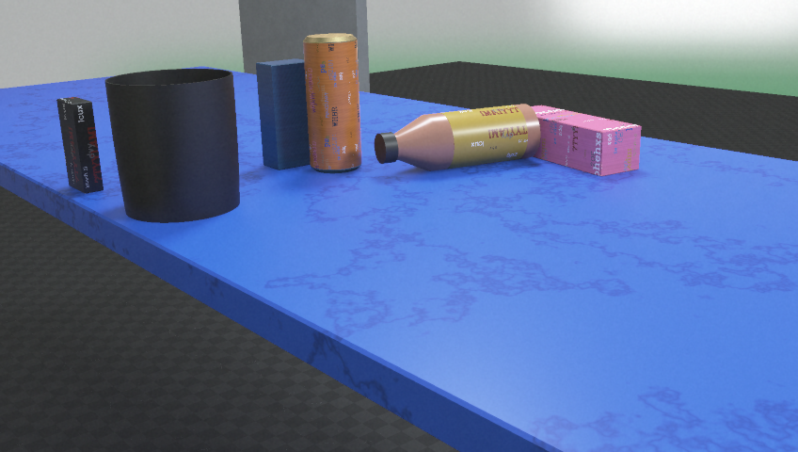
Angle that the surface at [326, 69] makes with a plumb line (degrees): 0
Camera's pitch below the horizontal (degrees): 17
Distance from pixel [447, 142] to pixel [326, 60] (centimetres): 14.1
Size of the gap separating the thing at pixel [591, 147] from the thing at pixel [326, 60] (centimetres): 16.8
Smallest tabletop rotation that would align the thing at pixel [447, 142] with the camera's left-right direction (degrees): 24
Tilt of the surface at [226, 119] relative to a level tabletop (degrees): 89
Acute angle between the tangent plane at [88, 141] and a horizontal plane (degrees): 90
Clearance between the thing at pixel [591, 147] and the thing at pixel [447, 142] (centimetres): 0.4
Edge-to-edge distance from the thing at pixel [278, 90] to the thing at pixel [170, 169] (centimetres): 9.0
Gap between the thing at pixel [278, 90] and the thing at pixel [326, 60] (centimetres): 0.6
